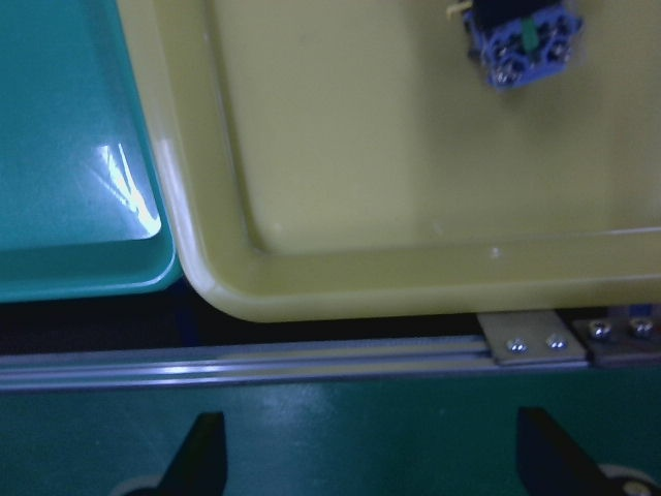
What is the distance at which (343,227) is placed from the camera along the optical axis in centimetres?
23.6

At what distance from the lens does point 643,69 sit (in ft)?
0.651

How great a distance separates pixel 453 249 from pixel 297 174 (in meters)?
0.083

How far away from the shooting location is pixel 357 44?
0.204m

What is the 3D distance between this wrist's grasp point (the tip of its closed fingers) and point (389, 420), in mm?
38

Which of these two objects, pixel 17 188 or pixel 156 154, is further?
pixel 17 188

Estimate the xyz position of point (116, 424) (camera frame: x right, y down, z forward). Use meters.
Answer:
(-0.094, 0.077, 0.208)

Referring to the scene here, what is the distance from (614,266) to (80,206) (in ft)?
0.839

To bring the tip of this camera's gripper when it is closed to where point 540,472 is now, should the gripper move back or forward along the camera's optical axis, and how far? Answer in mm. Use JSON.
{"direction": "back", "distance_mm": 32}

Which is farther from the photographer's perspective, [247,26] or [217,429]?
[247,26]

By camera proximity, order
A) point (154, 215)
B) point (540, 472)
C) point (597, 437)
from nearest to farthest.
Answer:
point (540, 472), point (597, 437), point (154, 215)

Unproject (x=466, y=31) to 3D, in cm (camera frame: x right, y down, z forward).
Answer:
(5.4, -8.8, 19.6)

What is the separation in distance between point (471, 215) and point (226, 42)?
135 millimetres

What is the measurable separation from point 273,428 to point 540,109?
0.584ft

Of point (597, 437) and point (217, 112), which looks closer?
point (597, 437)

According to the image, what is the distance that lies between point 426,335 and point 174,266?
0.123 meters

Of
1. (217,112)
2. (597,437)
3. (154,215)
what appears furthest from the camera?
(154,215)

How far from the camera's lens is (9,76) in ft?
0.730

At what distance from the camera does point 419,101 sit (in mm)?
211

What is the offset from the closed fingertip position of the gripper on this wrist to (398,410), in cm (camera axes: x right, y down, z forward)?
(1.4, 0.8, 3.3)

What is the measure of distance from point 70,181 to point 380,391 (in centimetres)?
18.1

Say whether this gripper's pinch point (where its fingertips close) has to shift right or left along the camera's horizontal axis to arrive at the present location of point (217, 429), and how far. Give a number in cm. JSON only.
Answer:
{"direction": "left", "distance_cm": 4.5}

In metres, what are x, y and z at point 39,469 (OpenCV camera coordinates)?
(-0.137, 0.103, 0.223)

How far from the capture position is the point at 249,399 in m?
0.197

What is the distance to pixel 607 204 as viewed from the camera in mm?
220

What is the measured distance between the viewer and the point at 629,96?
0.203m

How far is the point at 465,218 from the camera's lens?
229 millimetres
